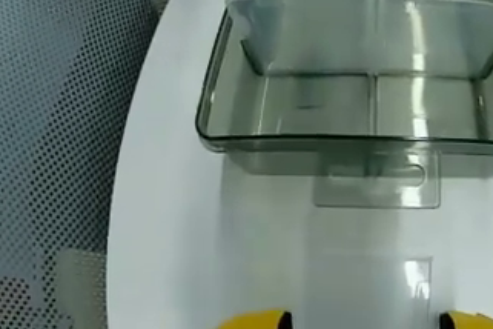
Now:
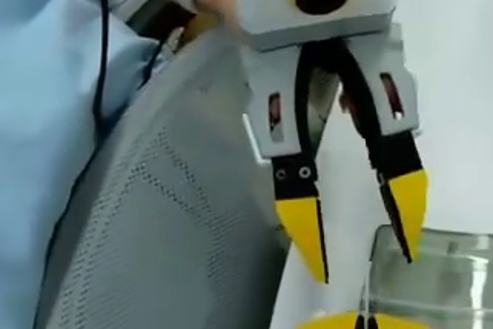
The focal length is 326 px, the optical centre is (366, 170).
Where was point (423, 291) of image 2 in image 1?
out of view
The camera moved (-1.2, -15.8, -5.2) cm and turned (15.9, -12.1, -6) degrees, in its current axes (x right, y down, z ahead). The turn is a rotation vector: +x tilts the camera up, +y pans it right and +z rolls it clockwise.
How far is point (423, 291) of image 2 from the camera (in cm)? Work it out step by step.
Match in image 1: out of view, so can't triangulate
Depth ≈ 24.3 cm
